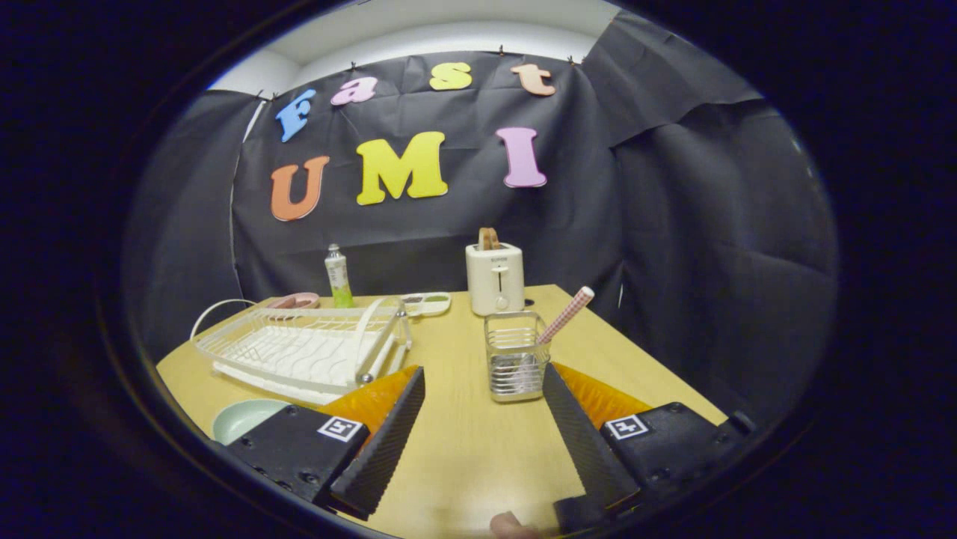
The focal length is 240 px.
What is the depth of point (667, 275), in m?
0.636
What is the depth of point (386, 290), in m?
0.862
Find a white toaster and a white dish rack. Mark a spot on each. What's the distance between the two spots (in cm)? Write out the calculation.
White toaster: pixel (493, 266), depth ≈ 52.5 cm
White dish rack: pixel (303, 352), depth ≈ 33.7 cm
Difference across the image ≈ 41.2 cm
Depth difference = 52.5 - 33.7 = 18.8 cm
Total distance = √(difference across the image² + depth difference²) = √(41.2² + 18.8²) = 45.3 cm
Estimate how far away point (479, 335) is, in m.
0.469
